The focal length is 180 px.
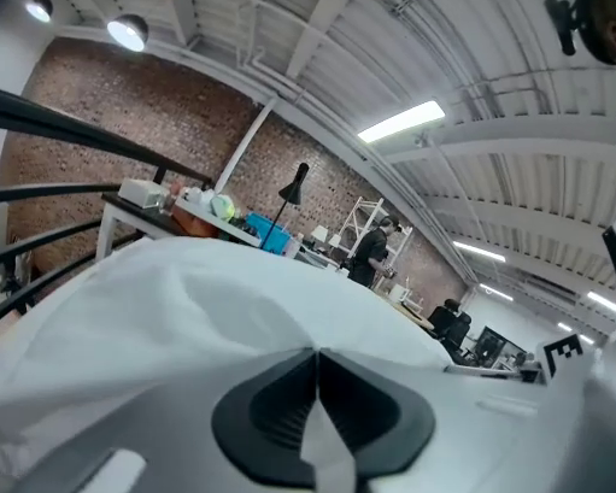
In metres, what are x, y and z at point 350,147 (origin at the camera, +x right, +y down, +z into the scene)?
(0.741, -1.773, 3.027)

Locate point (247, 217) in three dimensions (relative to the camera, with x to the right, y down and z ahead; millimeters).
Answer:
(-361, -177, 1067)

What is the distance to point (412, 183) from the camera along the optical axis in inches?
136.73

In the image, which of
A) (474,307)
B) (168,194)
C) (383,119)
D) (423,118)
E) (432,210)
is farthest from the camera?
(474,307)

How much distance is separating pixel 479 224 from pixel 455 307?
1.512 meters

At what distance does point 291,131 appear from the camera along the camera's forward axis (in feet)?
8.884

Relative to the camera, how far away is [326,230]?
2466 millimetres

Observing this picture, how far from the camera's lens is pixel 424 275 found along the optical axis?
4423 mm

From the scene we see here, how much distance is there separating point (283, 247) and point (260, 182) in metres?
1.948

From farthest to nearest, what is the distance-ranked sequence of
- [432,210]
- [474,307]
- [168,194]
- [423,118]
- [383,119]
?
[474,307] → [432,210] → [383,119] → [423,118] → [168,194]

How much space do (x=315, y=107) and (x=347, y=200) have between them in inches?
64.41

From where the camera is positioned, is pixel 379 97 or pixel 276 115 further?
pixel 276 115

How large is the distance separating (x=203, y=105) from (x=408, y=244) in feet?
15.663

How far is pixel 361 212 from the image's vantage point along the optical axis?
3.375m

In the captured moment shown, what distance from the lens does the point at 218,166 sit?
2518 millimetres

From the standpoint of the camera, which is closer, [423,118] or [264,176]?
[423,118]

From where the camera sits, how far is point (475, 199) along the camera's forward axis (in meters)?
2.557

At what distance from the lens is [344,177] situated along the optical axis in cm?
315.7

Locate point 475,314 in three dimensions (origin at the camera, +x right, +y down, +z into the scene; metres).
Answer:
(4.884, 1.887, 3.957)

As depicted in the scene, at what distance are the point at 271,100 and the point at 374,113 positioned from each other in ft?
5.006

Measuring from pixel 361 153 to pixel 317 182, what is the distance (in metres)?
0.945

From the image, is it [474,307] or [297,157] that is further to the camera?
[474,307]

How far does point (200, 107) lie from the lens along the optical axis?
7.209 feet
